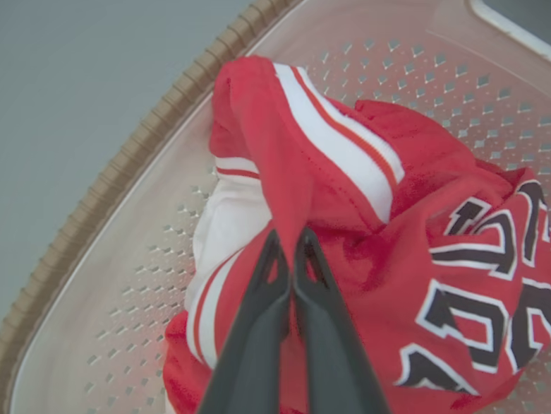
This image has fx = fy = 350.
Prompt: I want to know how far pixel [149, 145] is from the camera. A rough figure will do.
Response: 15 centimetres

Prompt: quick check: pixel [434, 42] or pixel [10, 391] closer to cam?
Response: pixel [10, 391]

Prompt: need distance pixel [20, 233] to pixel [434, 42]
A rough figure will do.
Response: 36 centimetres

